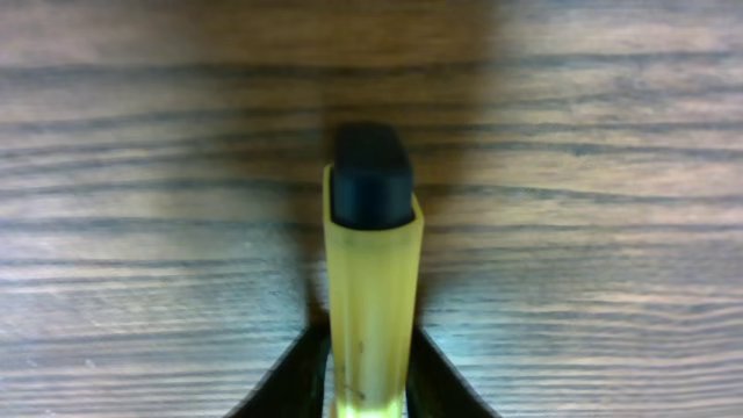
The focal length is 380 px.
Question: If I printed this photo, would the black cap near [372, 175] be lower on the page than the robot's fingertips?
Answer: no

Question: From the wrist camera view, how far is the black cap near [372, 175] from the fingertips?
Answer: 5.5 cm

